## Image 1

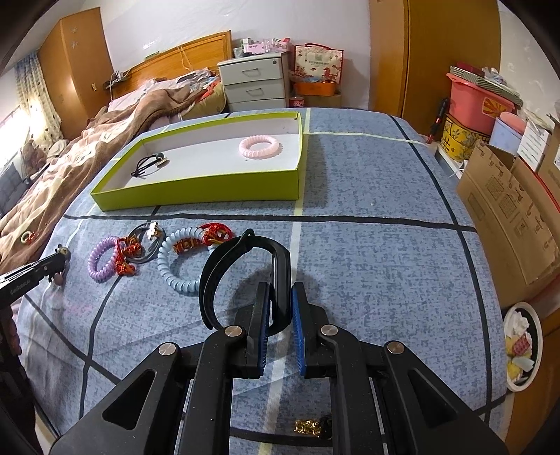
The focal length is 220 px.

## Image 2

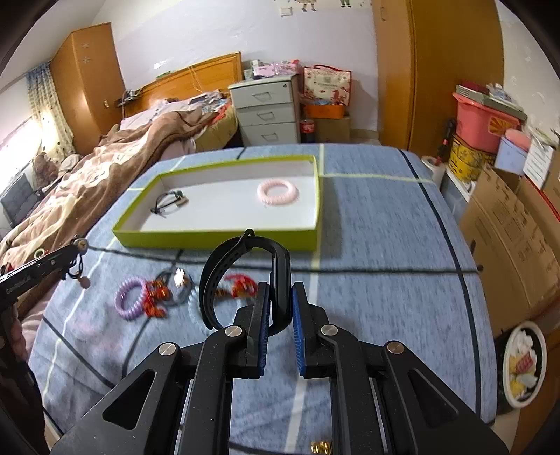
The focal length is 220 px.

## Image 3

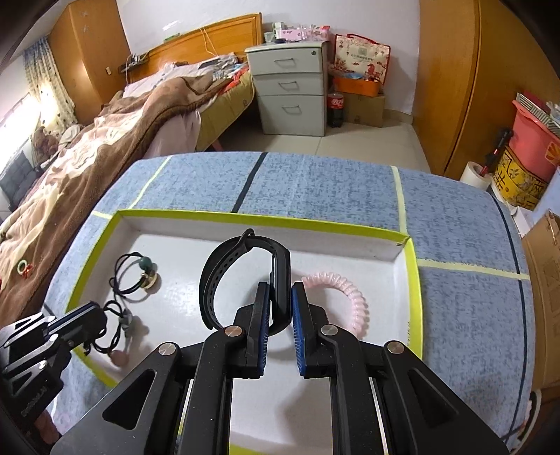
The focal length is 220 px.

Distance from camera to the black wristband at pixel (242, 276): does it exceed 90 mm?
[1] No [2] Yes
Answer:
[2]
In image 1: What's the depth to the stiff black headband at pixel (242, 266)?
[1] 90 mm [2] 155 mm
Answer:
[2]
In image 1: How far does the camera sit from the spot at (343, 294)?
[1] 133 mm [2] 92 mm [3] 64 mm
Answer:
[1]
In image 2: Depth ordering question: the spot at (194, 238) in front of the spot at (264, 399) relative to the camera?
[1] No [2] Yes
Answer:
[1]
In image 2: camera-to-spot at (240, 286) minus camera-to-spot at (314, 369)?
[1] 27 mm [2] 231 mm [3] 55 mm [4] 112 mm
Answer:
[4]
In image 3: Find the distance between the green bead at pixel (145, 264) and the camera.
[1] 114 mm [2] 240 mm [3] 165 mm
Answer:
[3]
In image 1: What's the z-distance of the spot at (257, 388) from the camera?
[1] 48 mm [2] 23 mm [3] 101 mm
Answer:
[3]
